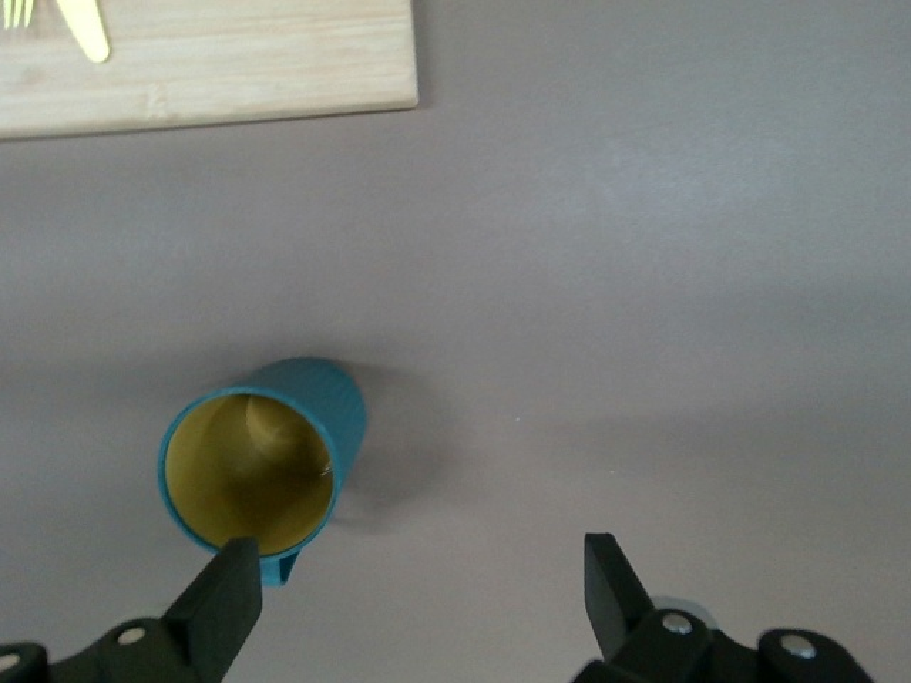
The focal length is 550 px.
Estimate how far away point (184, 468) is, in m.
0.255
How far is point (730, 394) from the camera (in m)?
0.332
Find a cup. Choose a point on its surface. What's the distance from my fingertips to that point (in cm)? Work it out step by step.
Where the fingertips would meet: pixel (422, 544), depth ~ 16.4 cm
Cup: pixel (258, 456), depth ~ 32.8 cm
Ahead = object depth - fingertip depth = 32.8 - 16.4 = 16.4 cm
Right of the fingertips ~ -10.9 cm
Down from the fingertips ~ 0.7 cm
Straight-line distance = sqrt(ahead**2 + right**2 + down**2) = sqrt(16.4**2 + (-10.9)**2 + 0.7**2) = 19.7 cm
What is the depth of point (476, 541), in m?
0.343
